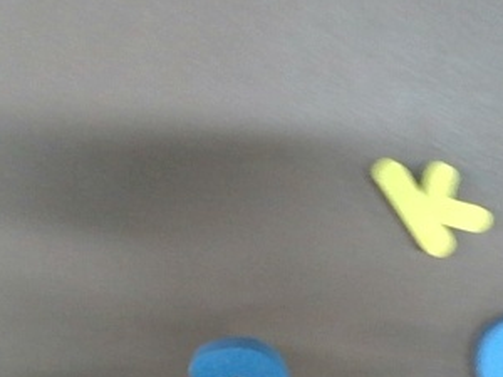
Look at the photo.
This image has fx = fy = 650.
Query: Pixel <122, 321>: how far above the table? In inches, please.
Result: ~0.0 in
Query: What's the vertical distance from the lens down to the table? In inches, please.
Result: ~7.8 in
